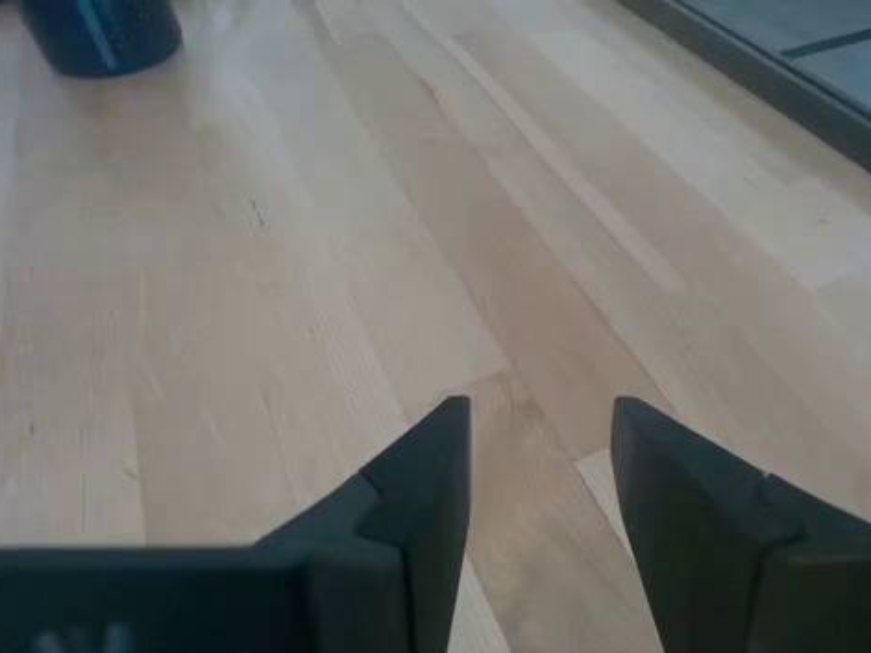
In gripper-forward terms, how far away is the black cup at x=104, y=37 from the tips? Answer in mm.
About 320mm, forward only.
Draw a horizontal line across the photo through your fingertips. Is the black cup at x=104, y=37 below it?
No.
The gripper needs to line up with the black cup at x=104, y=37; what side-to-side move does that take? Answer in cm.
That's 25.7cm to the left.
